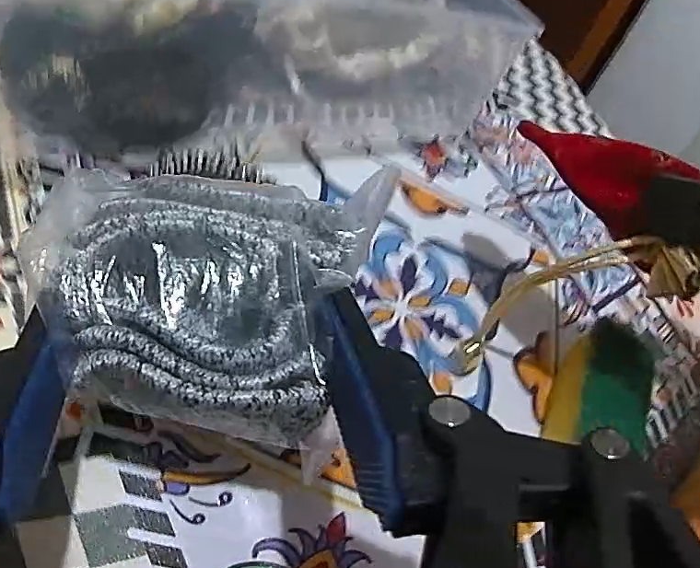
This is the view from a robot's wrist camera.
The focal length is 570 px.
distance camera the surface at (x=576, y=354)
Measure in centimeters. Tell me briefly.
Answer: 22.9 centimeters or so.
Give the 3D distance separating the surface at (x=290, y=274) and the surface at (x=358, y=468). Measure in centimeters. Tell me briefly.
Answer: Around 4.3 centimeters, point to point.
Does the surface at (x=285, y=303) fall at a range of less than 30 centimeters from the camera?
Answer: Yes
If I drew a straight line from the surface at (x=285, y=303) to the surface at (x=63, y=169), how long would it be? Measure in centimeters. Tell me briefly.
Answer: About 11.5 centimeters.
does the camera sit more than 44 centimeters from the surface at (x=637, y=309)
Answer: No
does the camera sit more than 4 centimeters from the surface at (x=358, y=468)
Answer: Yes
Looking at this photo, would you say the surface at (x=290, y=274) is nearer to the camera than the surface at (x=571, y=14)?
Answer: Yes
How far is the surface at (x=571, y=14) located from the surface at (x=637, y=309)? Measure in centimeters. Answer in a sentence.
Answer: I'd say 198.3 centimeters.
